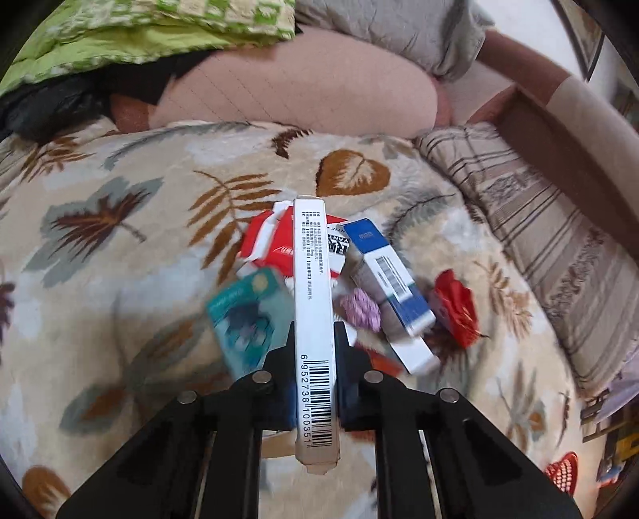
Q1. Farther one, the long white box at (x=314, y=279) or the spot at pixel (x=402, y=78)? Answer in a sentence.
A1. Between the long white box at (x=314, y=279) and the spot at pixel (x=402, y=78), the more distant from the lens is the spot at pixel (x=402, y=78).

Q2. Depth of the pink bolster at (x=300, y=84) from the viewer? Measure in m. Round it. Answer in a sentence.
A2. The distance between the lens and the pink bolster at (x=300, y=84) is 0.34 metres.

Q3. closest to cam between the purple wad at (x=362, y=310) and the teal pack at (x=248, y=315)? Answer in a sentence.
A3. When the purple wad at (x=362, y=310) and the teal pack at (x=248, y=315) are compared by distance to the camera, the closer is the teal pack.

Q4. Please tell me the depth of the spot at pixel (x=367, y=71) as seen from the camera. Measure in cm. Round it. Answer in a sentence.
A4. From the viewpoint of this photo, the spot at pixel (x=367, y=71) is 37 centimetres away.

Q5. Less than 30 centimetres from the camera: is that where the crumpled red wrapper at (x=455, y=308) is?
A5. yes

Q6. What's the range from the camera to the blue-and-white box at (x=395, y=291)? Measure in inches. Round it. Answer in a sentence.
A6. The blue-and-white box at (x=395, y=291) is at a depth of 7 inches.

